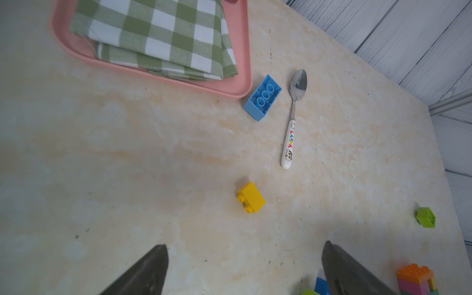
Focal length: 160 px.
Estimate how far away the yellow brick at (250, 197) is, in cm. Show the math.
True span ≈ 3.3 cm
Opposite edges: (243, 187), (258, 210)
Apparent span = √((258 − 243)² + (210 − 187)²) = 27 px
Distance = focal length × true span ÷ apparent span = 160 × 3.3 ÷ 27 = 19.6 cm
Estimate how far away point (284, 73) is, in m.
0.311
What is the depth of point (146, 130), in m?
0.185
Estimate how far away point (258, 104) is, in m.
0.238
